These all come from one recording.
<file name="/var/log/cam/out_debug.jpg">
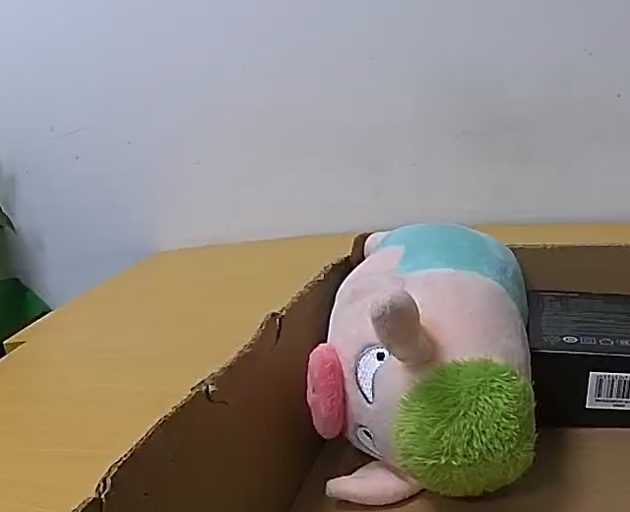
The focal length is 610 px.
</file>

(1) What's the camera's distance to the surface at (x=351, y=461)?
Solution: 27.8 centimetres.
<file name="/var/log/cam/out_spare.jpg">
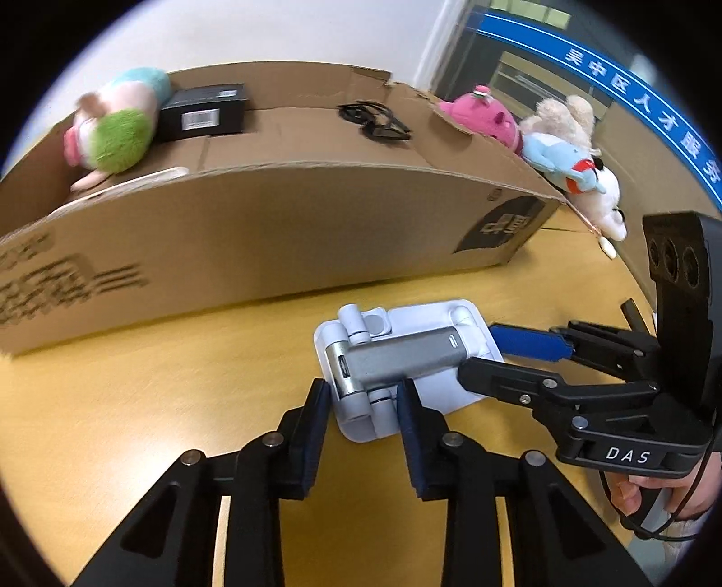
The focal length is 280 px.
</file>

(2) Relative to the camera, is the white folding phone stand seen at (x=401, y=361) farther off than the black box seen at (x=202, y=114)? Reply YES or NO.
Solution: NO.
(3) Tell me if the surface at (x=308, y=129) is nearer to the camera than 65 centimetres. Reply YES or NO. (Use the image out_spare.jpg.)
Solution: YES.
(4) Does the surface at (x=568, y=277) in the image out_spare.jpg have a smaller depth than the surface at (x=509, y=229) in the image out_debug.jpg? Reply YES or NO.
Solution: YES.
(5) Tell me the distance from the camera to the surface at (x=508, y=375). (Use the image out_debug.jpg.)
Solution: 22.3 centimetres.
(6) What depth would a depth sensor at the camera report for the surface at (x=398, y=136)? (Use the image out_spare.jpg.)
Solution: 30.5 centimetres.
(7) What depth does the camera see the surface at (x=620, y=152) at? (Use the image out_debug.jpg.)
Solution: 80.8 centimetres.
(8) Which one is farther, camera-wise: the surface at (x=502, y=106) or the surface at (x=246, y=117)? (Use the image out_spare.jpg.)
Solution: The surface at (x=502, y=106).
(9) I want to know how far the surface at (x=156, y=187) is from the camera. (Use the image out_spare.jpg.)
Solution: 6.0 centimetres.
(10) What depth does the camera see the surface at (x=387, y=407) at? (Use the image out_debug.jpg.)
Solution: 23.1 centimetres.
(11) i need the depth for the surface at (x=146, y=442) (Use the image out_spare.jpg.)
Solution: 10.1 centimetres.
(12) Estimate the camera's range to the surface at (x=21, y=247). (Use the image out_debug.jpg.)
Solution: 115.9 centimetres.
